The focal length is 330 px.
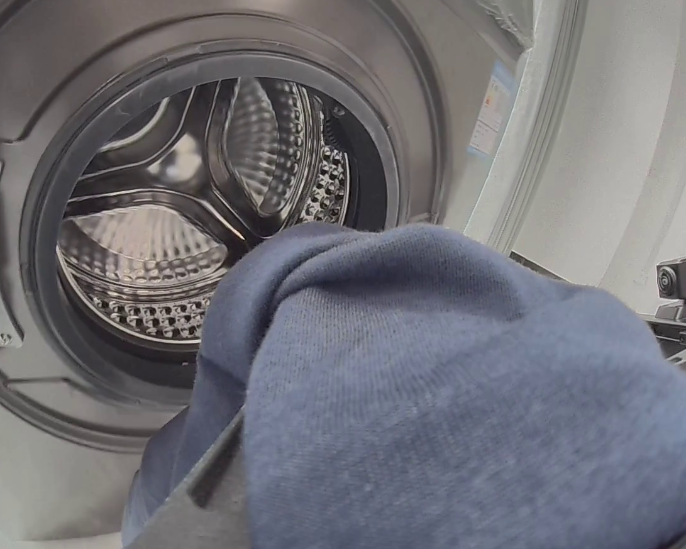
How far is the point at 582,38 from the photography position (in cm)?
160.4

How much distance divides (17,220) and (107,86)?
9.1cm

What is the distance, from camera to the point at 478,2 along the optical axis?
0.229 meters

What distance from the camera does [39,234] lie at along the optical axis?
0.136 meters

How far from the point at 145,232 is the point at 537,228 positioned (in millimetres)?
2403

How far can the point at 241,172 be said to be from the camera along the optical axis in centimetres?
49.2

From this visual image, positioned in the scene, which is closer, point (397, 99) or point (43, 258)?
point (43, 258)

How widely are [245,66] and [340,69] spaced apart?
74mm

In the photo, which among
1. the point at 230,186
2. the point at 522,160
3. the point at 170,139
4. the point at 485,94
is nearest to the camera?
the point at 485,94

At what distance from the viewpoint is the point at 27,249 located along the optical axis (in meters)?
0.136

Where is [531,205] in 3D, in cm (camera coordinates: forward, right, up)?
(213.5, 133.9, 44.5)

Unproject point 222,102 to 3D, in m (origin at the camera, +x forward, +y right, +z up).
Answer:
(0.407, -0.171, 0.245)

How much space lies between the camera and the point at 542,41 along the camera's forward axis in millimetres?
1362

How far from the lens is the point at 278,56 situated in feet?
0.553

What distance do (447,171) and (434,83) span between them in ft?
0.334

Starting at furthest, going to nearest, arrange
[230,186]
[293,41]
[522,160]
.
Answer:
[522,160]
[230,186]
[293,41]

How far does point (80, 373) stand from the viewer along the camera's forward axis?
7.86 inches

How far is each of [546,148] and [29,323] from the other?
243.7 centimetres

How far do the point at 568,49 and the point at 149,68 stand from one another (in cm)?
240.4

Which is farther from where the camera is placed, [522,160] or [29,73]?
[522,160]

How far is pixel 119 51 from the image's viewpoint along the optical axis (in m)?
0.118

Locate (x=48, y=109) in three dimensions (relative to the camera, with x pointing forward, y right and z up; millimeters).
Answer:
(110, -148, 78)

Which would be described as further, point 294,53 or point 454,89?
point 454,89
